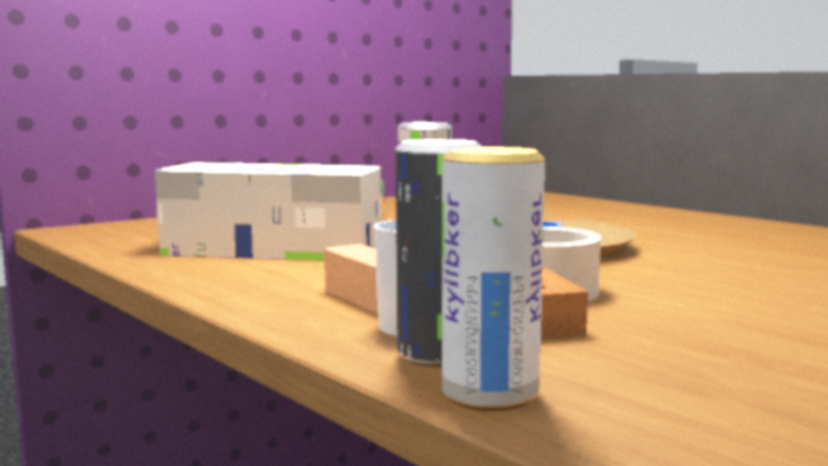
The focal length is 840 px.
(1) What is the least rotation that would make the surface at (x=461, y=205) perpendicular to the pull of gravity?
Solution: roughly 90°
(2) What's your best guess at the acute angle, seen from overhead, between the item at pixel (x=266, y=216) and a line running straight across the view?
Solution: roughly 11°
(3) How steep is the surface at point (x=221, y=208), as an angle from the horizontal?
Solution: roughly 90°
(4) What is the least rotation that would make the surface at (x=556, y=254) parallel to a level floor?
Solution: roughly 89°
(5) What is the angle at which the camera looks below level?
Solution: roughly 9°
